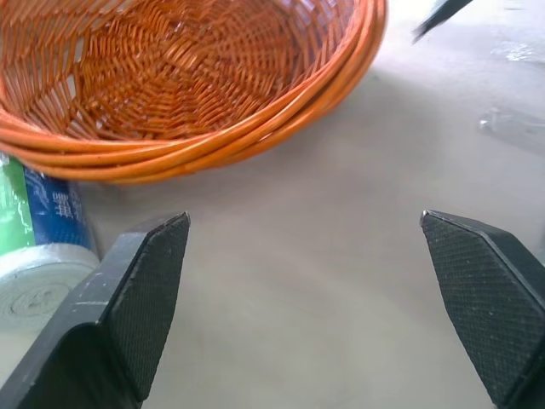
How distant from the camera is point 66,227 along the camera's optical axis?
0.154 m

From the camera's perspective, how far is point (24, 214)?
14.7 centimetres

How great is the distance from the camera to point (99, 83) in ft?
0.803

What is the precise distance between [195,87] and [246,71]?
0.131 ft

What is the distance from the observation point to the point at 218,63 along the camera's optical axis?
25.8 cm

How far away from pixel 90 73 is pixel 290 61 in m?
0.149

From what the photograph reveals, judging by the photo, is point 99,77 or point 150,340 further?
point 99,77

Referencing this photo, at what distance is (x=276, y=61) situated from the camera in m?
0.250

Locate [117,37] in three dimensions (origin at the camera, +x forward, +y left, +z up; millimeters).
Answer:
(268, 125, 136)

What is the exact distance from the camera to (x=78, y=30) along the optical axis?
25.3cm

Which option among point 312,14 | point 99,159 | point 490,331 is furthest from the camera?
point 312,14

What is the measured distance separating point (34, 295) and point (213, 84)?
0.575 feet

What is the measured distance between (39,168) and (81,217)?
0.031m

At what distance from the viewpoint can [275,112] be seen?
0.475 feet

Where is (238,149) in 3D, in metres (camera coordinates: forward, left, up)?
(0.141, 0.014, 0.023)

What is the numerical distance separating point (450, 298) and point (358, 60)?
0.116m

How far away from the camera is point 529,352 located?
2.36 inches

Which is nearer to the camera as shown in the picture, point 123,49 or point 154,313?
point 154,313

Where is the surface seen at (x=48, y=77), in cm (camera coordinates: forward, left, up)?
(22.6, 15.3, 8.7)

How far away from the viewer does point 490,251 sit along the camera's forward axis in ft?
0.234

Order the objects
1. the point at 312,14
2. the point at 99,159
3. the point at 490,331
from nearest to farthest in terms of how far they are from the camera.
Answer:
the point at 490,331
the point at 99,159
the point at 312,14

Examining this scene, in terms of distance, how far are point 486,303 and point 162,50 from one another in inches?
10.95

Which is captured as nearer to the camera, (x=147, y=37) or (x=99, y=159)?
(x=99, y=159)
